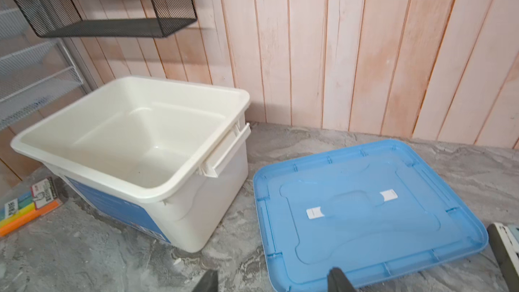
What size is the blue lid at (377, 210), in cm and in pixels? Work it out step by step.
Physical size ≈ 34.0 cm
Opposite edges: (262, 238), (454, 193)
Size in pixels = √((454 - 262)² + (238 - 193)²) = 197 px
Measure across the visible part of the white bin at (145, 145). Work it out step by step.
Physical size ≈ 34.2 cm
Opposite edges: (71, 104), (242, 183)
Size in pixels = √((242 - 71)² + (183 - 104)²) = 188 px
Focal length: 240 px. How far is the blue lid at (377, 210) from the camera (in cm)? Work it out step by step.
Depth = focal length · physical size / size in pixels = 240 · 34.0 / 197 = 41.4 cm
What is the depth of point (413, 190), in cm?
43.8
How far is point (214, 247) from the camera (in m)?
0.400
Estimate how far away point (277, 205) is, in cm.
44.3
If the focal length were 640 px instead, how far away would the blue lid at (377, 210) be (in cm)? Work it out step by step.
Depth = focal length · physical size / size in pixels = 640 · 34.0 / 197 = 110.5 cm
